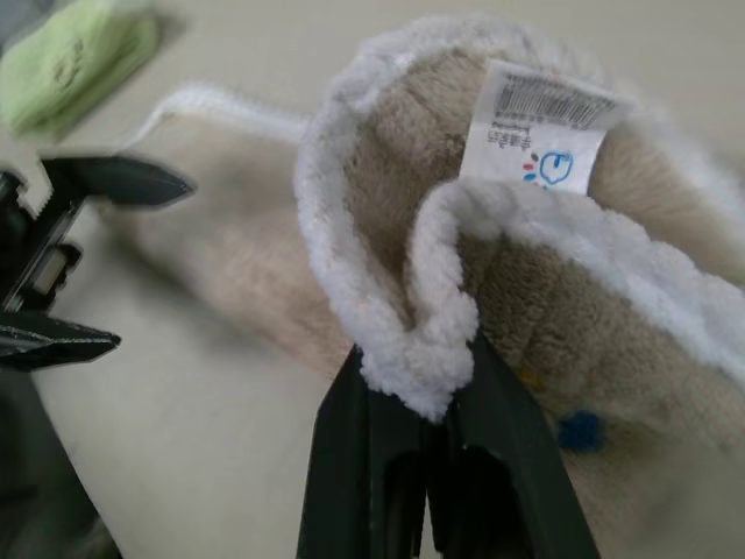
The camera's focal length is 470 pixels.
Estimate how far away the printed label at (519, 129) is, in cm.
10.1
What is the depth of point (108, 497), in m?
0.199
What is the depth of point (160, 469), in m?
0.194
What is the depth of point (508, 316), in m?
0.093
